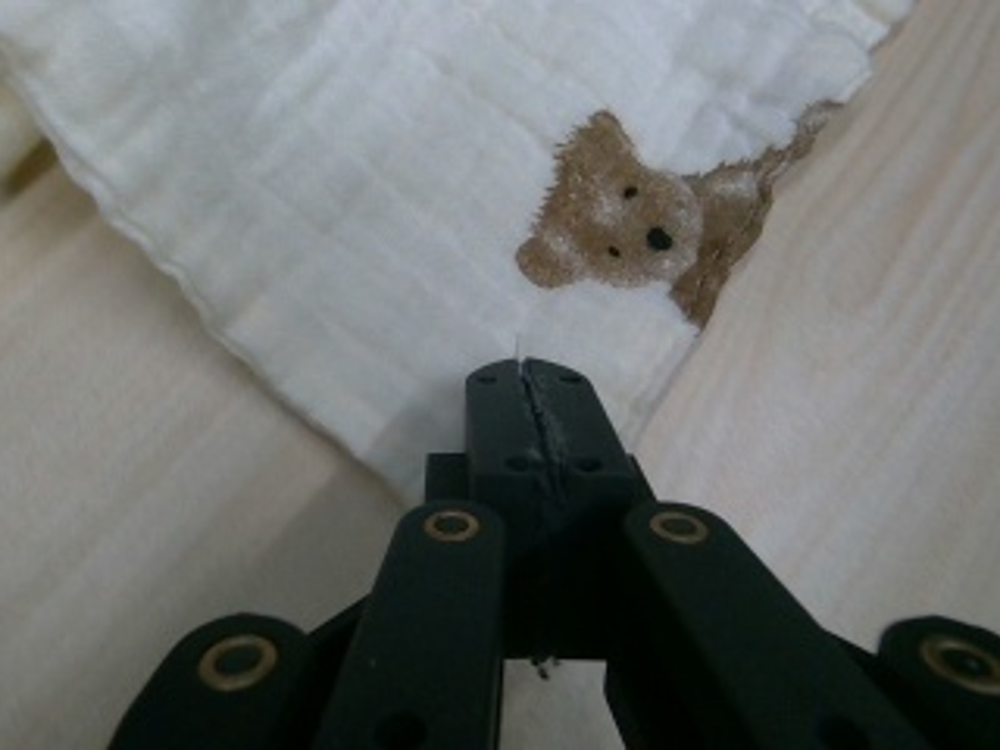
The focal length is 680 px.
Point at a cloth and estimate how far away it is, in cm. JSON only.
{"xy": [335, 151], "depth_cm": 12.6}
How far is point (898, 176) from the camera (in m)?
0.142
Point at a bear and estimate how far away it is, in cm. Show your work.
Location: (639, 226)
Endpoints: (576, 131), (754, 236)
Size in the image = sqrt((754 - 576)^2 + (236 - 131)^2) = 207 px
Real size ≈ 4.0 cm
Distance from the camera = focal length * real size / size in the image = 680 * 4.0 / 207 = 13.1 cm
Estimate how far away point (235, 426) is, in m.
0.112
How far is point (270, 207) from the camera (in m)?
0.121
